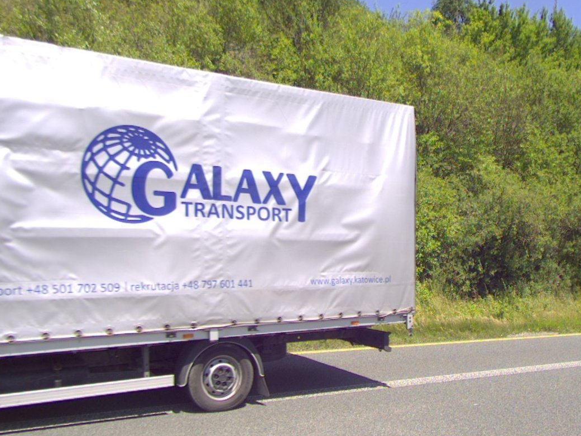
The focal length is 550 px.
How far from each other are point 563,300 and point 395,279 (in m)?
13.8

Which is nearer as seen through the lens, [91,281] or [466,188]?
[91,281]

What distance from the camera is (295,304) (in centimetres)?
567

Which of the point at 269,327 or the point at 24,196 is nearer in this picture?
the point at 24,196

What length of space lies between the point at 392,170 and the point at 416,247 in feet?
3.06

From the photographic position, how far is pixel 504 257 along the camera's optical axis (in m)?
16.4

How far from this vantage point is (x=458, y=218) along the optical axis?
6.75 m

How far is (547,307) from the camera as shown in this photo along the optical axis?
1428 cm

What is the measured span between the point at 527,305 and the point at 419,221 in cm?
1106

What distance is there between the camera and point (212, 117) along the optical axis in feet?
17.4

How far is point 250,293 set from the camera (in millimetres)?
5460

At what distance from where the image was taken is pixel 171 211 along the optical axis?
16.8ft

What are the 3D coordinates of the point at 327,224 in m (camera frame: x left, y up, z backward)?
(-0.40, -0.07, -5.95)

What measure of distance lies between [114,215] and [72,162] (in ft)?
1.72

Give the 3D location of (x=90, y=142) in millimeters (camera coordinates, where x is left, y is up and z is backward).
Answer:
(1688, 603, -4830)

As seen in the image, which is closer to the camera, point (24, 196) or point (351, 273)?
point (24, 196)

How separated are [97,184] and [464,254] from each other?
14.3ft

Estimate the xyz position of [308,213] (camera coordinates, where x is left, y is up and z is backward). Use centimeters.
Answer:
(-20, 4, -582)

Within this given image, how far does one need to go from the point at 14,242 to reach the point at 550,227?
17.1 m

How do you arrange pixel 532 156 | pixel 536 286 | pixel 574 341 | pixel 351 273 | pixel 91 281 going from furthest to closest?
pixel 532 156
pixel 536 286
pixel 574 341
pixel 351 273
pixel 91 281

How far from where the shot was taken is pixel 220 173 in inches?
211

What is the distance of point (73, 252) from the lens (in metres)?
4.71

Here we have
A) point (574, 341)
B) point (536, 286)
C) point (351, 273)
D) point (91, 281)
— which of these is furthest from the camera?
point (536, 286)
